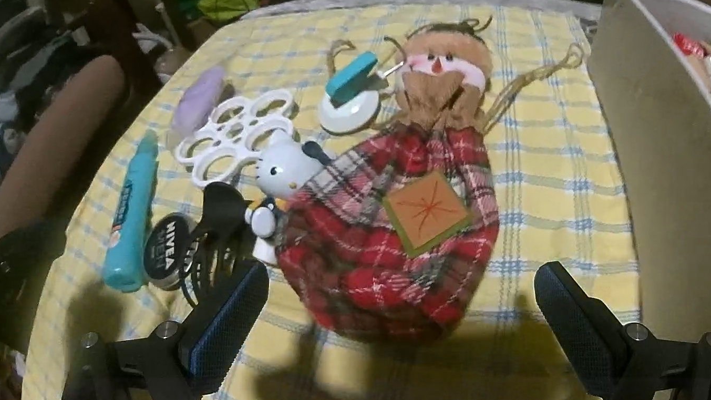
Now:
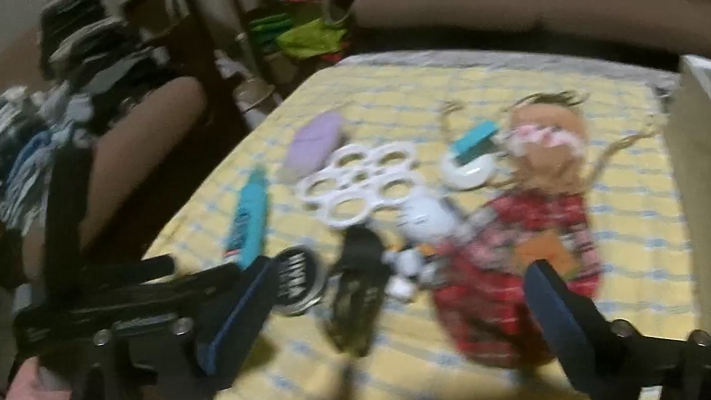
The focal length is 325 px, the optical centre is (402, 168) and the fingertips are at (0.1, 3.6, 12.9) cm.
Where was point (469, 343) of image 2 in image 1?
[323, 311]
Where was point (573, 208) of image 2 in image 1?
[463, 145]
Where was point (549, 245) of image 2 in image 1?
[432, 191]
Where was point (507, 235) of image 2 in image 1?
[379, 182]
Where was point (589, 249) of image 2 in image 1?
[485, 194]
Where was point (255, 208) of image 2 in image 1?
[140, 178]
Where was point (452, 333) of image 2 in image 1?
[304, 299]
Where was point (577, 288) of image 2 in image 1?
[470, 246]
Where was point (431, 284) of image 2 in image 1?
[282, 244]
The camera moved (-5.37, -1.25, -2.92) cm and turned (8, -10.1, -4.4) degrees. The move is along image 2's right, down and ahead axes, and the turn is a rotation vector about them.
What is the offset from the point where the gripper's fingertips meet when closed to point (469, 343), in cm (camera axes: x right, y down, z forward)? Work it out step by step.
In image 1: (323, 311)
Lens distortion: too large to triangulate
Estimated depth: about 15.9 cm
Right of the camera: about 3.7 cm
Down from the camera: about 9.8 cm
From the fingertips = (right, down, depth) - fingertips = (3.7, 9.8, 15.9) - (0.1, 3.6, 12.9) = (3.6, 6.2, 3.0) cm
Would the fingertips close on that exact spot? no
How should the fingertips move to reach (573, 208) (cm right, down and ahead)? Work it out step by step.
In image 1: (463, 145)
Lens distortion: too large to triangulate
Estimated depth: about 20.3 cm
Right of the camera: about 11.9 cm
Down from the camera: about 2.9 cm
From the fingertips = (right, down, depth) - fingertips = (11.9, 2.9, 20.3) - (0.1, 3.6, 12.9) = (11.8, -0.7, 7.4) cm
Would the fingertips close on that exact spot? no
